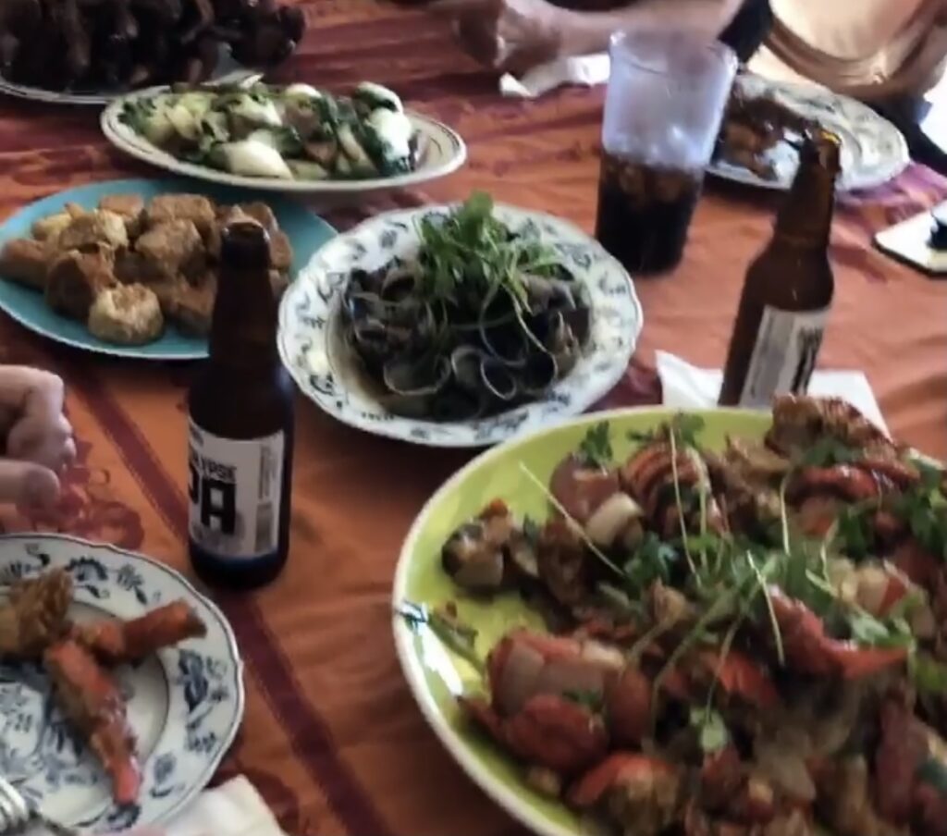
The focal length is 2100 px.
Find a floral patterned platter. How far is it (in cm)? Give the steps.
Pixel: (399, 239)
Edge pixels: (277, 338), (641, 324)
Size in the image = sqrt((641 - 277)^2 + (338 - 324)^2) = 364 px
Physical size: about 25.9 cm
Depth = focal length * physical size / size in the image = 2100 * 25.9 / 364 = 149.4 cm
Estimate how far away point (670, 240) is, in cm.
168.7
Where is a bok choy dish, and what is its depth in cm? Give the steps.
Pixel: (280, 130)
Edge pixels: (121, 116), (417, 142)
Size in the image = sqrt((417 - 121)^2 + (142 - 116)^2) = 297 px
Physical size: about 24.7 cm
Depth = focal length * physical size / size in the image = 2100 * 24.7 / 297 = 174.6 cm
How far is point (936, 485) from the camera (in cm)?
126.7
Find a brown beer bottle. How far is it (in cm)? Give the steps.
Pixel: (239, 425)
Edge pixels: (239, 587), (248, 221)
Size in the image = sqrt((248 - 239)^2 + (587 - 221)^2) = 366 px
Physical size: about 21.7 cm
Depth = focal length * physical size / size in the image = 2100 * 21.7 / 366 = 124.5 cm
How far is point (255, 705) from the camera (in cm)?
123.3
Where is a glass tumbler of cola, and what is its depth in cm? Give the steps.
Pixel: (658, 142)
Edge pixels: (633, 273), (679, 30)
Size in the image = sqrt((679 - 633)^2 + (273 - 30)^2) = 247 px
Physical size: about 19.5 cm
Depth = focal length * physical size / size in the image = 2100 * 19.5 / 247 = 165.8 cm
